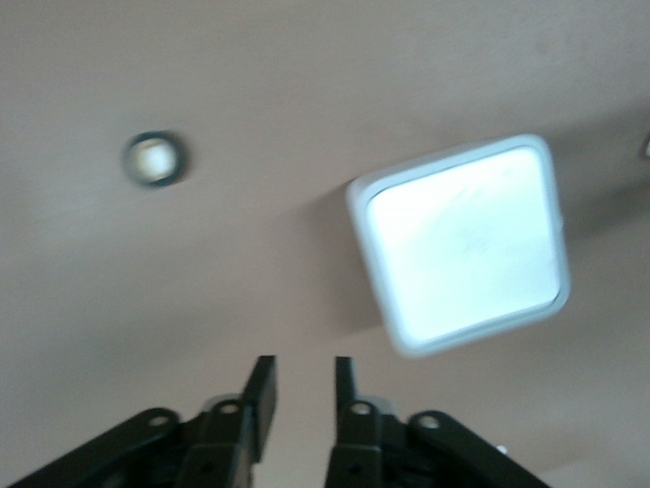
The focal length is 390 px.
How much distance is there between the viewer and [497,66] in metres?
0.39

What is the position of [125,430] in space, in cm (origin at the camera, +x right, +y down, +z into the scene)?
(-5.5, 4.9, 10.6)

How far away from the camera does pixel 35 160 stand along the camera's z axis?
383 millimetres

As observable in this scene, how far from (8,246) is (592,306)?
2.103 ft

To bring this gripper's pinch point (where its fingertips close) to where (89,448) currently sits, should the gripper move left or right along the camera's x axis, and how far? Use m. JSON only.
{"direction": "left", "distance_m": 0.050}

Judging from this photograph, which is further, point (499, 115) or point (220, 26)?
point (499, 115)

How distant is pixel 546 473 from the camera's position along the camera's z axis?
1.659 ft

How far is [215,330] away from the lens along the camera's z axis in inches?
17.14

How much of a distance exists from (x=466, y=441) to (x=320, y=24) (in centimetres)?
37.6

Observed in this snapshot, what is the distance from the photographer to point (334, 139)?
0.39 metres

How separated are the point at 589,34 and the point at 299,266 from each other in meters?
0.37

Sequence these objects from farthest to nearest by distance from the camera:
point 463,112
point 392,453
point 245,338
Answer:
point 245,338 → point 463,112 → point 392,453

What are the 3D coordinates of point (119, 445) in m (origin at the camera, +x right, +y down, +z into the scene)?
(-0.053, 0.050, 0.099)

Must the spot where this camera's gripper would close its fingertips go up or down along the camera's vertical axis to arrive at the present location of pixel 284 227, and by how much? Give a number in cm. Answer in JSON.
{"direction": "up", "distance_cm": 8.4}

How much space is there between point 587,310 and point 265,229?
380mm

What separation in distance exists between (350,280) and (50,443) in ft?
1.32

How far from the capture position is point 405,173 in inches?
11.67

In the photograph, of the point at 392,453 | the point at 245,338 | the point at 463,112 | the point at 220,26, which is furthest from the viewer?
the point at 245,338

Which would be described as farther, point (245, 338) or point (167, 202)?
point (245, 338)

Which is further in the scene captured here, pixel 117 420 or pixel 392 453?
pixel 117 420

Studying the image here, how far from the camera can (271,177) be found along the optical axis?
1.311ft

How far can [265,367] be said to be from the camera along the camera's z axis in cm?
15.2

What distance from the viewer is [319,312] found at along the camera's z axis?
0.44 metres

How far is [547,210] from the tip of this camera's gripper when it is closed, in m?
0.25

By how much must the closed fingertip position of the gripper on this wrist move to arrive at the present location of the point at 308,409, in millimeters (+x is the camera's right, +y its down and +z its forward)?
(-13, 128, 301)

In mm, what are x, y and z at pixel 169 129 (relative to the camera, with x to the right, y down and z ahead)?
(-156, -116, 383)

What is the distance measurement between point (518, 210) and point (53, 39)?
17.17 inches
